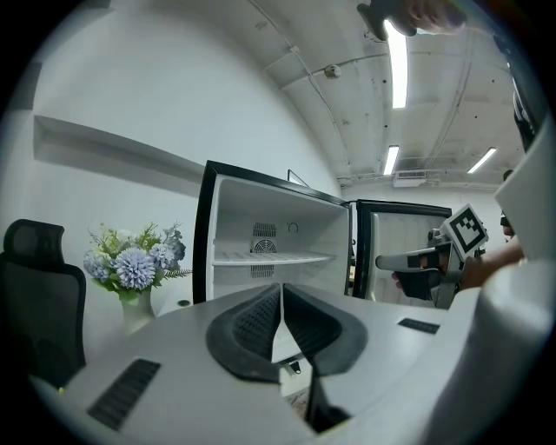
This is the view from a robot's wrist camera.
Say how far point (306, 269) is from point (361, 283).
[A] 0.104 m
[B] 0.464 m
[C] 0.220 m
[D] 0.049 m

[C] 0.220 m

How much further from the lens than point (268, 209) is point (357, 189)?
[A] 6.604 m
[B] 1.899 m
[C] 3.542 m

[C] 3.542 m

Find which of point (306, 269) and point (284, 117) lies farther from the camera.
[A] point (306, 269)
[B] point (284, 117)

[B] point (284, 117)

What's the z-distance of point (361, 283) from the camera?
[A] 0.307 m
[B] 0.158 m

[A] 0.307 m

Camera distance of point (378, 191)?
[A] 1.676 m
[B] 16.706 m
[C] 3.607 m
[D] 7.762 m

[C] 3.607 m

